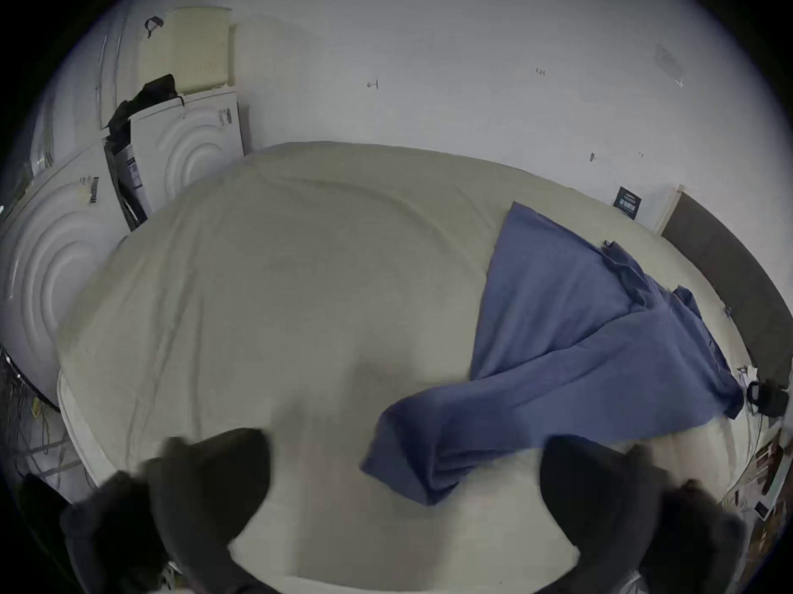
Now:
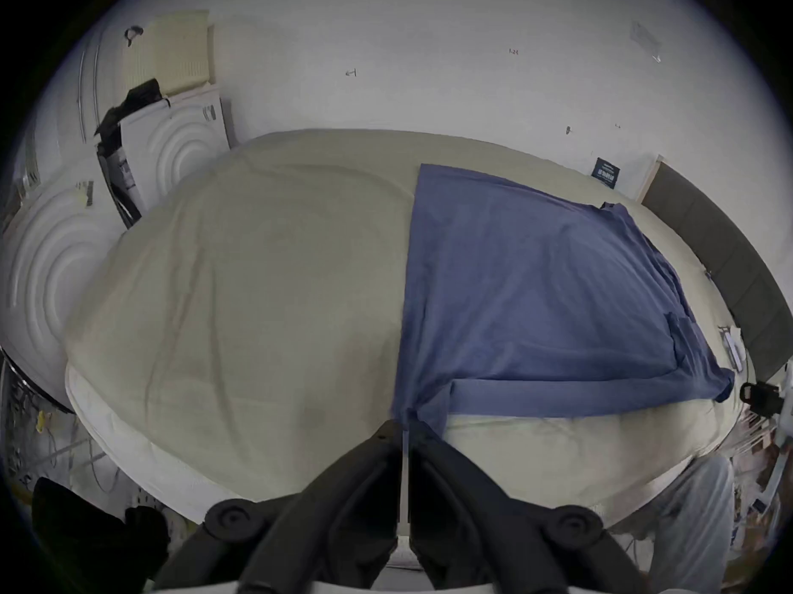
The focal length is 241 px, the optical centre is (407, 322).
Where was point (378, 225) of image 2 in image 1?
[397, 263]
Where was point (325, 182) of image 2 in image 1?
[338, 203]
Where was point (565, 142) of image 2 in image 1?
[589, 170]
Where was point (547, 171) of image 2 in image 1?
[573, 201]
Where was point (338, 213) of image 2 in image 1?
[351, 244]
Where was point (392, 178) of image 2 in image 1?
[414, 203]
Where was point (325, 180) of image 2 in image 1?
[339, 200]
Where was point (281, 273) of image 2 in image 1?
[278, 319]
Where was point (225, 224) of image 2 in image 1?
[223, 244]
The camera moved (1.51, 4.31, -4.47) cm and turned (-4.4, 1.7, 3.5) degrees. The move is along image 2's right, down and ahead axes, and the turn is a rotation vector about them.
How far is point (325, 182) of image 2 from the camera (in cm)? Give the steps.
Match in image 1: (338, 203)
Lens distortion: too large to triangulate
Depth by eye ≈ 36.6 cm
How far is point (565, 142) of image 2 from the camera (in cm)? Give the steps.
Match in image 1: (589, 170)
Lens distortion: too large to triangulate
Depth by eye ≈ 74.8 cm
